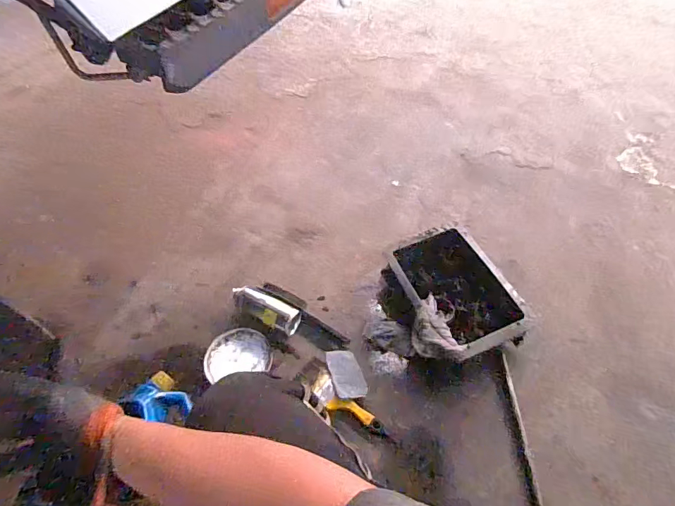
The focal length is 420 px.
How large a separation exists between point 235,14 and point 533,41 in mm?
1725

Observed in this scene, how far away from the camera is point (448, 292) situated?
1.011m

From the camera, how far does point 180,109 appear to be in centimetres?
158.3

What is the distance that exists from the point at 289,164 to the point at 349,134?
0.242 m

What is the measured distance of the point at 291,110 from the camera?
153.4cm

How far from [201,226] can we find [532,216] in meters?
0.959

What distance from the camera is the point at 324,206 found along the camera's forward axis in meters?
1.254

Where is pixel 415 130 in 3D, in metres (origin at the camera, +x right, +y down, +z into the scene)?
(0.265, -0.419, 1.440)

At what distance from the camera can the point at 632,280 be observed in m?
1.077

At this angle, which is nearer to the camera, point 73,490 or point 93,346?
point 73,490

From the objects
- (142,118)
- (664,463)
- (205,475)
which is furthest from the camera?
(142,118)

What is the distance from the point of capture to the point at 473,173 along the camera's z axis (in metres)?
1.293

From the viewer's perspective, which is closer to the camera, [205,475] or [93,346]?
[205,475]

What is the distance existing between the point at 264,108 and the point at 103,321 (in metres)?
0.937

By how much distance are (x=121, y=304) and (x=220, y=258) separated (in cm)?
26.8

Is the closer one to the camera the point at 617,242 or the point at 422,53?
the point at 617,242

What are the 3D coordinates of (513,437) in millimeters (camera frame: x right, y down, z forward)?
(348, 364, 829)

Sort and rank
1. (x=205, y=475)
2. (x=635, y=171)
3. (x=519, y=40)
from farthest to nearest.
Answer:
(x=519, y=40)
(x=635, y=171)
(x=205, y=475)

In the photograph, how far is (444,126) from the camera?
1.441 metres

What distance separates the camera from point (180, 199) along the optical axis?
1.261m

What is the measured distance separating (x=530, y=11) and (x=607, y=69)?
1.859 ft

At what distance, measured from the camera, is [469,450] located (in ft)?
2.757

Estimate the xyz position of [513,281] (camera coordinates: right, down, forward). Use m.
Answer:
(0.443, 0.072, 1.056)
